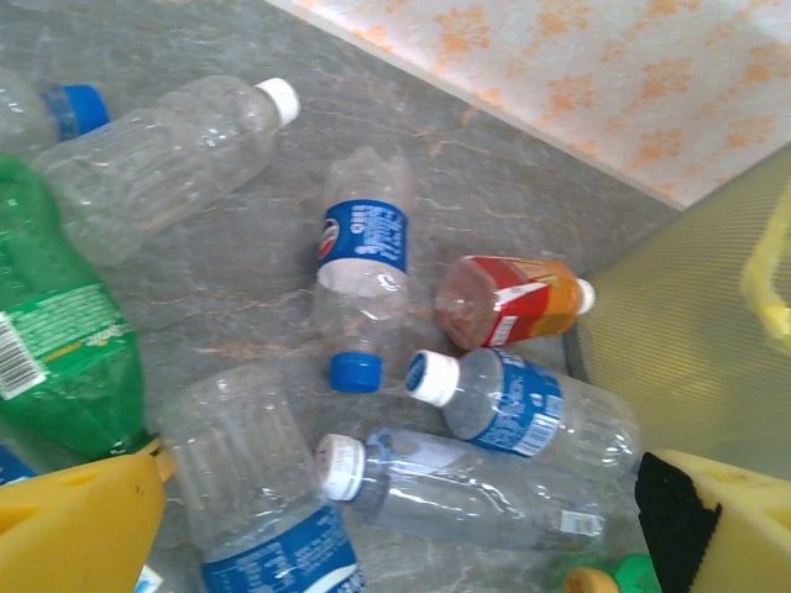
### Would a hand coming straight in from the right edge of the frame pass the green bottle located at <69, 358>'s horizontal position before reaching the red-orange bottle located at <496, 302>'s?
No.

### In the horizontal range covered by the red-orange bottle located at <496, 302> and the green bottle located at <69, 358>, is the red-orange bottle located at <496, 302> at the right or left end?
Right.

### If the green bottle located at <69, 358> is ranked as less distant from the camera than the red-orange bottle located at <496, 302>, is that ranking wrong or correct?
Correct.

